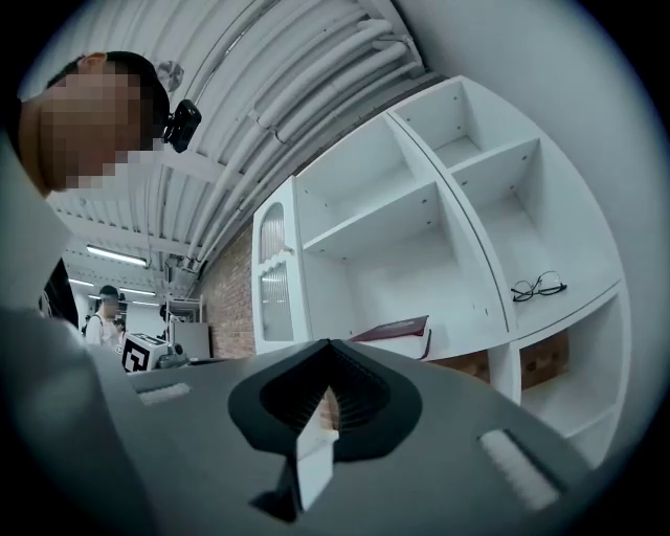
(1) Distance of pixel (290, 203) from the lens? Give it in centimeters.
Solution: I'd estimate 51.2 cm.
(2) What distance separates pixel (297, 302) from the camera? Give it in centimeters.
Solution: I'd say 41.0 cm.
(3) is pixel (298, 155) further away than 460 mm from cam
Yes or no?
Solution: Yes.
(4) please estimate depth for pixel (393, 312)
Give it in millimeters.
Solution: About 495 mm from the camera.
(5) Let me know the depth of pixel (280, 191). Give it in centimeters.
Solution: The depth is 58.0 cm.
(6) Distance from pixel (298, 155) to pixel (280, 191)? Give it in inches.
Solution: About 28.7 in.
